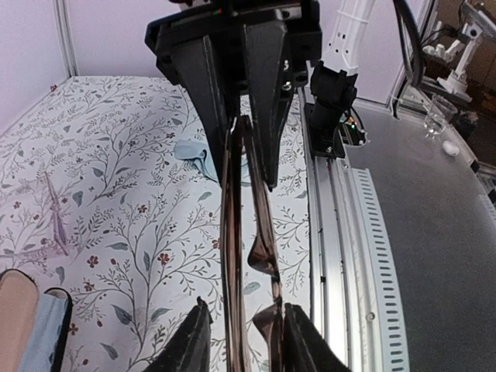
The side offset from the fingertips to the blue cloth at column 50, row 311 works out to 21.7 cm to the left.
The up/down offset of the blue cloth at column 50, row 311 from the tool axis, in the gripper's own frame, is 13.5 cm down.
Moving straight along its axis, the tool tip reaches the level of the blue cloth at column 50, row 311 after 6.8 cm.
